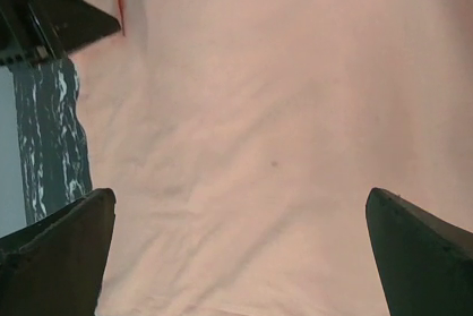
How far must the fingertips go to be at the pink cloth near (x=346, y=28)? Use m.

About 0.155 meters.

